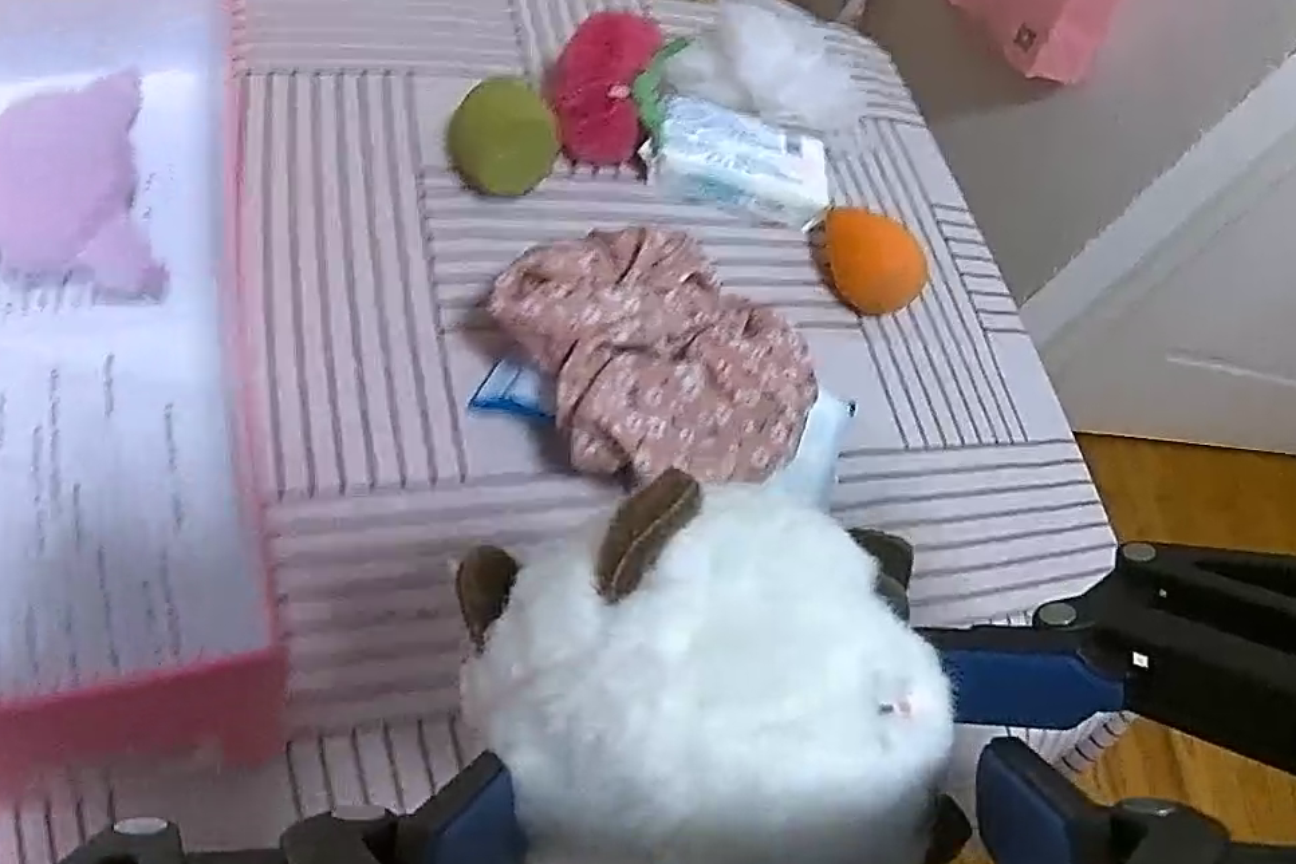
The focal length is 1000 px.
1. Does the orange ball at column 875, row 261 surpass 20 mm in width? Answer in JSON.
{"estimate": true}
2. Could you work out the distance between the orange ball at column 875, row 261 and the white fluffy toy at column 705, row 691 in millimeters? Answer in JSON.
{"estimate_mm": 308}
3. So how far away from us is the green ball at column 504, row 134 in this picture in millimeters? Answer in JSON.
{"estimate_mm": 345}
